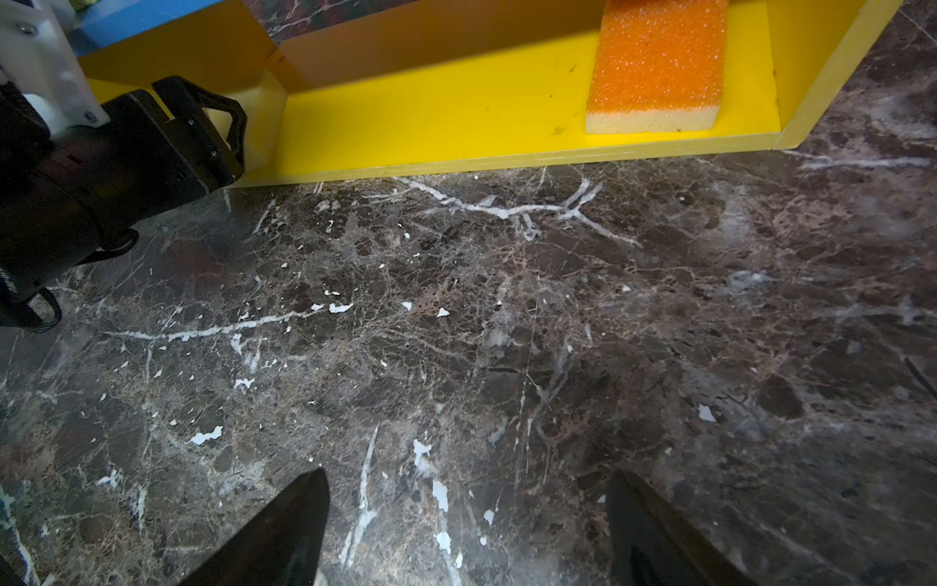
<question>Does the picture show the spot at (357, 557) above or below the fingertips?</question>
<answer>The spot at (357, 557) appears below the fingertips in the picture.</answer>
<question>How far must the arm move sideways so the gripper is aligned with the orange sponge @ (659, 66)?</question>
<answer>From here, 4.6 inches to the right.</answer>
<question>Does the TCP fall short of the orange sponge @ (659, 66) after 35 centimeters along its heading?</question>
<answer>no</answer>
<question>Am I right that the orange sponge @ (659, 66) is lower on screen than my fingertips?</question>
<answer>No.</answer>
